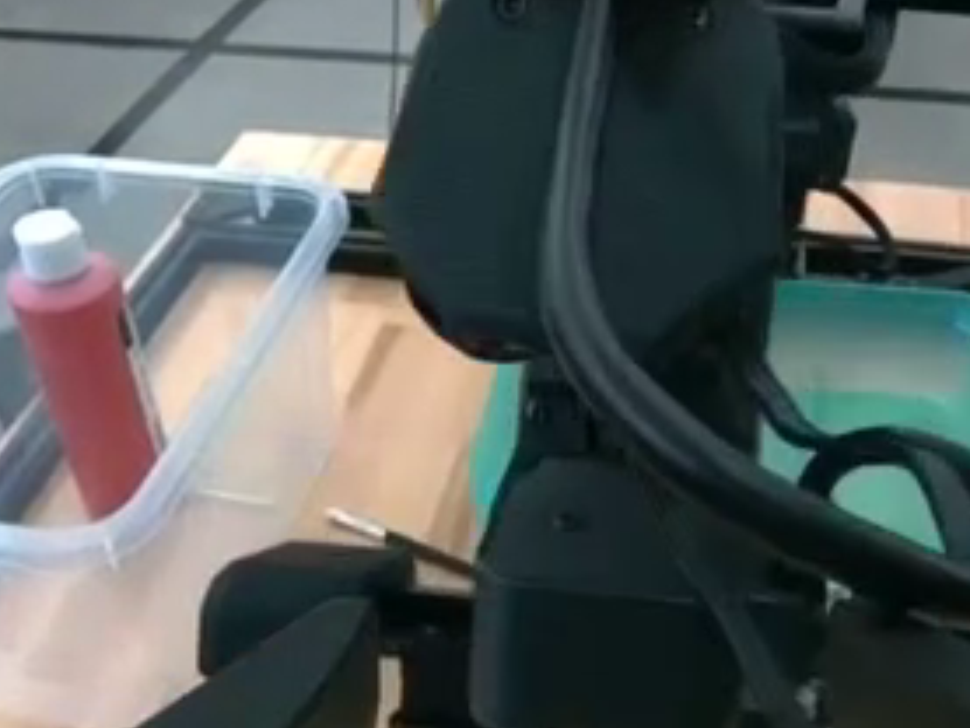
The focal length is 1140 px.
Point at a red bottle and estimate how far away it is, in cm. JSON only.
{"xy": [64, 281], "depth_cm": 49.4}
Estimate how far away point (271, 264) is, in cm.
60.1
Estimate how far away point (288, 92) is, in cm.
292.2
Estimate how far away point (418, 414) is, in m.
0.646
